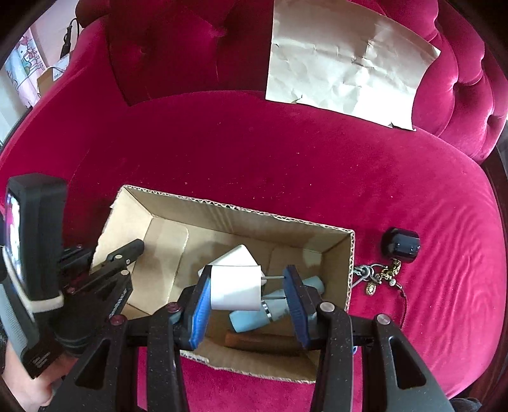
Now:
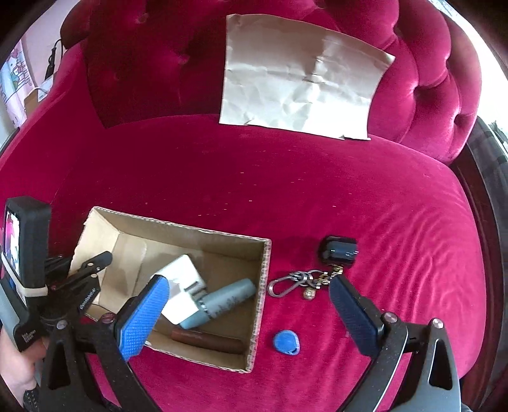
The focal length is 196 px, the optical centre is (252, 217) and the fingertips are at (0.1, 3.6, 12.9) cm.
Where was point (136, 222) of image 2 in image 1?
[176, 204]
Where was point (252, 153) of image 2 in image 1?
[304, 134]
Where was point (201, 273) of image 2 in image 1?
[261, 267]
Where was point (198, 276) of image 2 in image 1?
[260, 270]
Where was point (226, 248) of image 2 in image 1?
[298, 238]
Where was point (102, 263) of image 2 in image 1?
[132, 254]
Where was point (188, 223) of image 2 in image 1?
[244, 206]
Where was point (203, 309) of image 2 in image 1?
[265, 309]
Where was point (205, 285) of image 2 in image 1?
[265, 280]
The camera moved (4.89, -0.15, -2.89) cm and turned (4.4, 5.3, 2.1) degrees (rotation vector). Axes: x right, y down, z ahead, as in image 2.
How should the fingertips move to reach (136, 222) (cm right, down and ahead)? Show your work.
Same point in image 1: (176, 204)
Lens distortion: too large to triangulate
Estimated depth: about 18.4 cm
Right of the camera: about -12.5 cm
Down from the camera: about 0.5 cm
Offset = (right, down, depth) - fingertips = (-12.5, 0.5, 18.4) - (0.1, 3.6, 12.9) = (-12.6, -3.1, 5.5) cm
Between the fingers? no
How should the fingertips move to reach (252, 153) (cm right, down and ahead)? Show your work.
Same point in image 1: (304, 134)
Lens distortion: too large to triangulate
Estimated depth: about 30.2 cm
Right of the camera: about 0.0 cm
Down from the camera: about -10.3 cm
Offset = (right, down, depth) - fingertips = (0.0, -10.3, 30.2) - (0.1, 3.6, 12.9) = (-0.1, -13.9, 17.3) cm
Between the fingers? no
